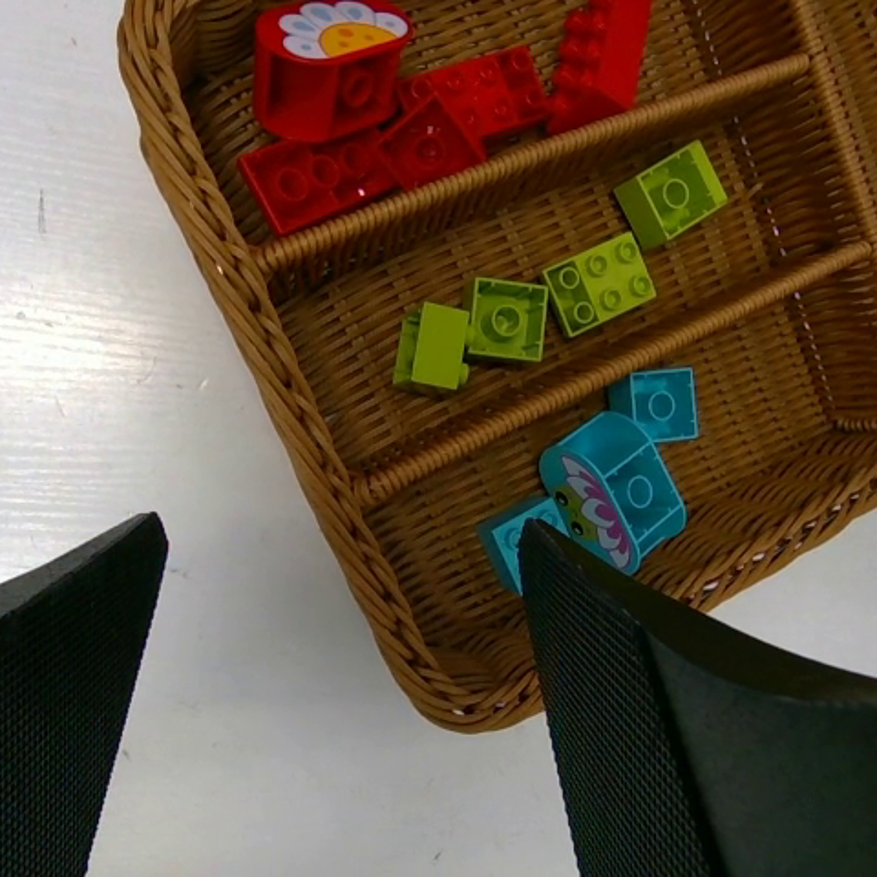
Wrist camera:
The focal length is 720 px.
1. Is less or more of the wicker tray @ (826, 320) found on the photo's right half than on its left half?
more
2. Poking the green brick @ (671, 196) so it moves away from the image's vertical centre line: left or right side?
left
